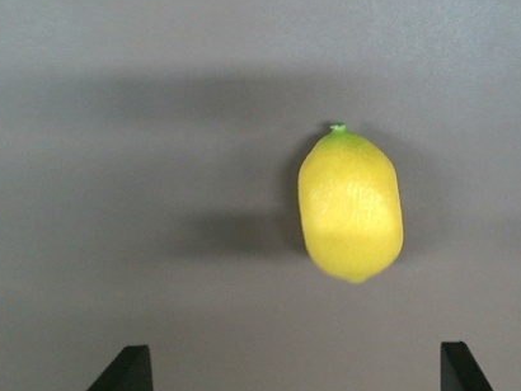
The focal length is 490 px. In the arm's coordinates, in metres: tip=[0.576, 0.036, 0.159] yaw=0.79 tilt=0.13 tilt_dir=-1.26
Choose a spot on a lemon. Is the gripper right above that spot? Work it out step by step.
Lemon: pixel (351, 205)
Going straight down, the gripper lands at: (319, 235)
Gap right in the picture ≈ 0.018 m
Gap up in the picture ≈ 0.018 m
Picture right, in the arm's axes = (cos(yaw), sin(yaw)) = (cos(0.79), sin(0.79)) = (0.704, 0.710)
Picture up, in the arm's axes = (-sin(yaw), cos(yaw)) = (-0.710, 0.704)
Move = gap right × picture right + gap up × picture up = 0.018 × (0.704, 0.710) + 0.018 × (-0.710, 0.704) = (0.000, 0.025) m
New position = tip + move = (0.576, 0.036) + (0.000, 0.025) = (0.576, 0.061) m
Length of the move = √(0.000² + 0.025²) = 0.025 m
Lined up (within 0.02 m)? 0.025 ≥ 0.02, so no
